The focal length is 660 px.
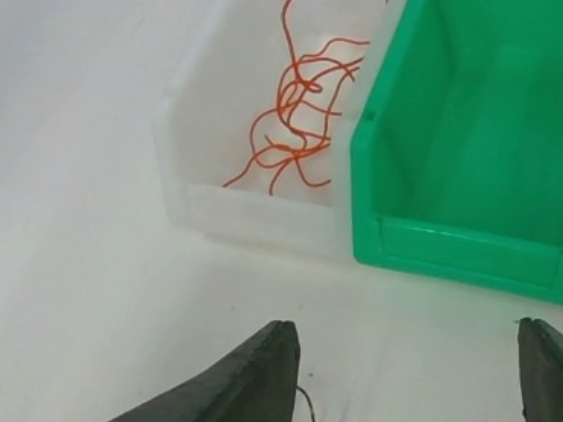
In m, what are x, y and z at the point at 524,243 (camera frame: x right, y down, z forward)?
(0.113, 0.015, 0.292)

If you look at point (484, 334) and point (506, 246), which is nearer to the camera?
point (506, 246)

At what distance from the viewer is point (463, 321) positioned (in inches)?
13.08

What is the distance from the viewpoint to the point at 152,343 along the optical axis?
402 millimetres

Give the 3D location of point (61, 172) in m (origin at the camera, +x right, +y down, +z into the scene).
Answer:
(-0.151, -0.026, 0.503)

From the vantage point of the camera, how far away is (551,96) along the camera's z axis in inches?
14.73

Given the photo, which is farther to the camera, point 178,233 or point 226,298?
point 178,233

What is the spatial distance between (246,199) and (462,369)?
0.484 feet

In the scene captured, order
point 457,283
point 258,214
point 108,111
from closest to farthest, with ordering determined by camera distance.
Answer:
1. point 457,283
2. point 258,214
3. point 108,111

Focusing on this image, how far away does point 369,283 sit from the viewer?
36.5 cm

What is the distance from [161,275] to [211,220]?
58 millimetres

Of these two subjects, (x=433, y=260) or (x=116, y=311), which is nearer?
(x=433, y=260)

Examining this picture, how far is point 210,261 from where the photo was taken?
41.5cm

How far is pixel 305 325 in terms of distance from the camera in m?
0.37

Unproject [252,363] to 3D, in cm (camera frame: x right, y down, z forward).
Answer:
(-0.5, 2.6, 11.4)

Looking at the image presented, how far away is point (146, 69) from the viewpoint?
0.52 metres

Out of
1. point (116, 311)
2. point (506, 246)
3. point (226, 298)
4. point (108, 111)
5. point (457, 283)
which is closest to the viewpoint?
point (506, 246)

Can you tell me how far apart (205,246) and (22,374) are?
0.14m

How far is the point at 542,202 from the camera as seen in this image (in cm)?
34.4

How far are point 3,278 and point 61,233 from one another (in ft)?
0.15

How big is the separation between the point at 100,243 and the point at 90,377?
0.297 feet

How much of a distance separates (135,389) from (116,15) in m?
0.32

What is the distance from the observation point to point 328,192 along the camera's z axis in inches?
15.78
